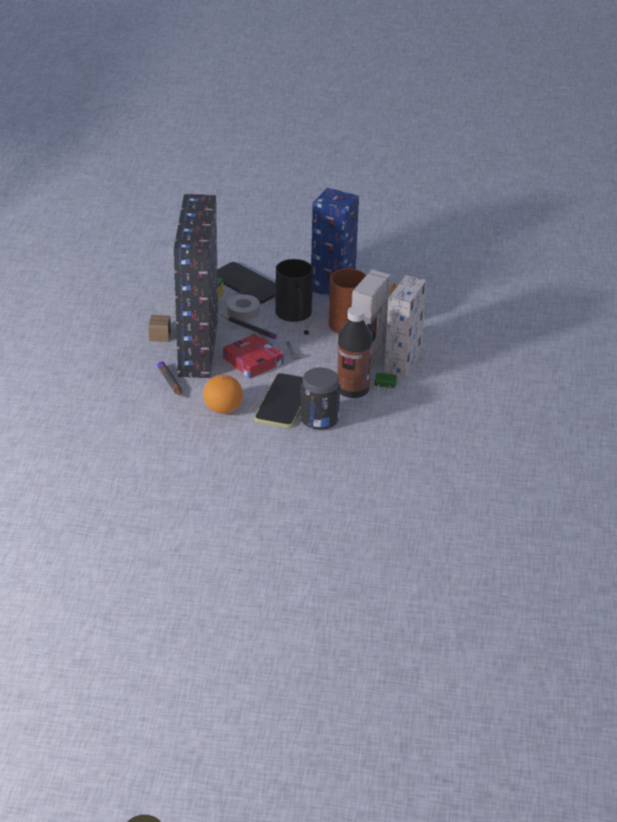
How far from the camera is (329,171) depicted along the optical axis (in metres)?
3.678

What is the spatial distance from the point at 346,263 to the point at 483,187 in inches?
21.88

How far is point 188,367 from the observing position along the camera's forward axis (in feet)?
9.915

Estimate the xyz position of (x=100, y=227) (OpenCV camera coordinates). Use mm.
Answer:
(-442, -389, 3462)

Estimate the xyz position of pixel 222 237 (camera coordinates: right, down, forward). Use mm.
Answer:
(-180, -367, 3441)

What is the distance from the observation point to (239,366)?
3049 mm

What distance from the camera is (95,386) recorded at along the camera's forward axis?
3009mm

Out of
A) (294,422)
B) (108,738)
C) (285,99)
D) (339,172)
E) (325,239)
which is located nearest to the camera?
(108,738)

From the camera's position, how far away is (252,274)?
130.41 inches

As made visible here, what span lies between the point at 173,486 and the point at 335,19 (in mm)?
1971

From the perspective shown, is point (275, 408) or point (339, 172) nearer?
point (275, 408)

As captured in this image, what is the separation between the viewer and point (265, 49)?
4186 millimetres

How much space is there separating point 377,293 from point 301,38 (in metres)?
1.484

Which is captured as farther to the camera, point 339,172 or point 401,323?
point 339,172

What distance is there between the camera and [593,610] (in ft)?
8.408

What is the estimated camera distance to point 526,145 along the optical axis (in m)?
3.795

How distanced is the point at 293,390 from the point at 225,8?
174.9 centimetres
